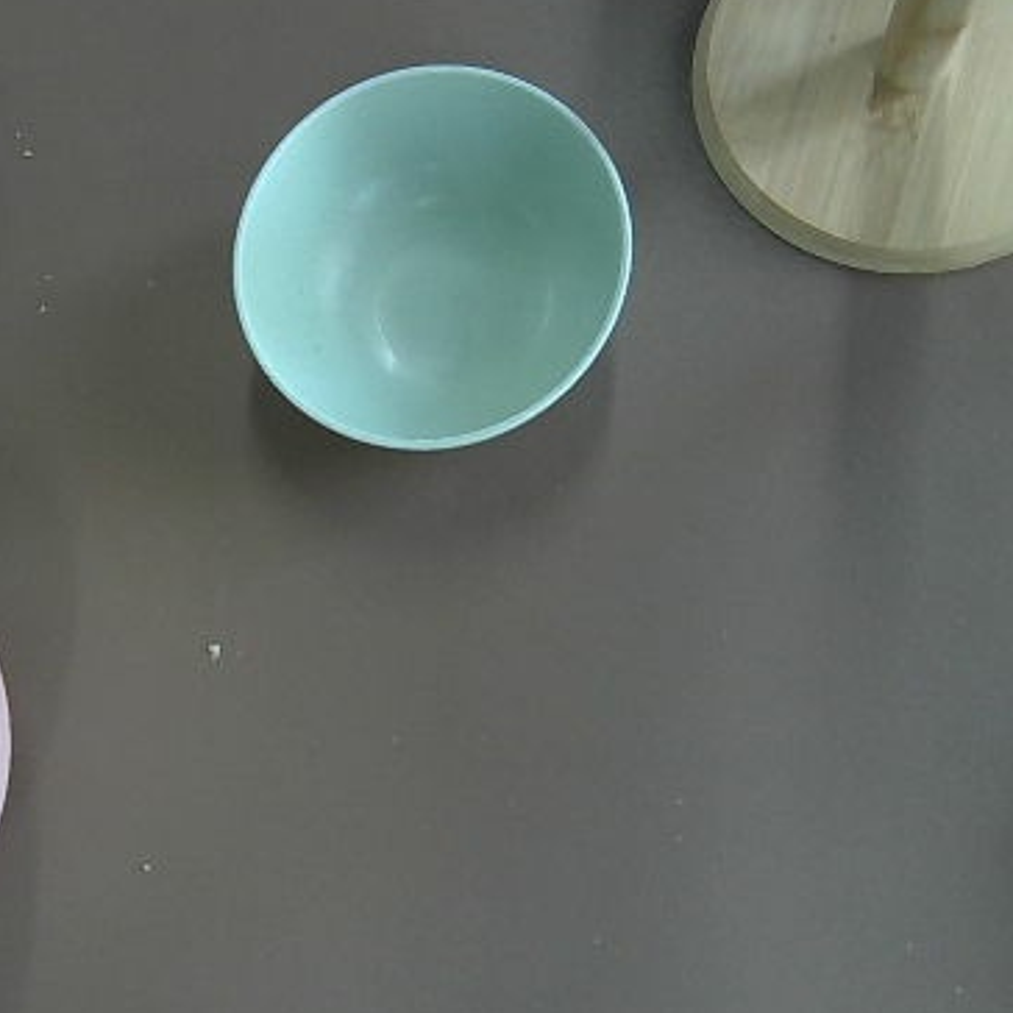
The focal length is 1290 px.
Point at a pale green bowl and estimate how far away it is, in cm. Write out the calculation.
Location: (438, 229)
Opposite edges: (235, 258), (630, 258)
Apparent span = 630 - 235 = 395 px
Physical span ≈ 13.4 cm
Distance = focal length * physical span / apparent span = 1290 * 13.4 / 395 = 43.8 cm
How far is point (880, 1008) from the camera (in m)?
0.41
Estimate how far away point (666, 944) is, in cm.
43.1
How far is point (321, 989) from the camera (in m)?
0.45
